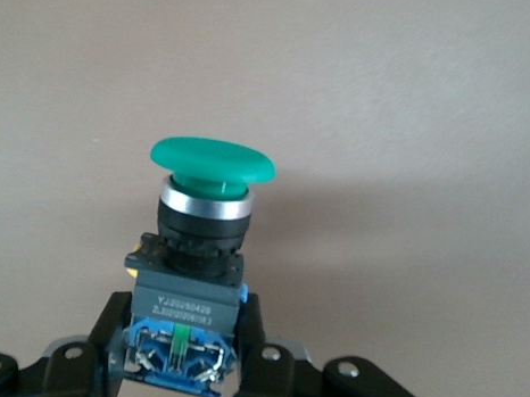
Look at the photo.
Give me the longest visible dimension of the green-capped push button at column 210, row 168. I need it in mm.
38 millimetres

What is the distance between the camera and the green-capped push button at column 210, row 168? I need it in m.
0.132 metres

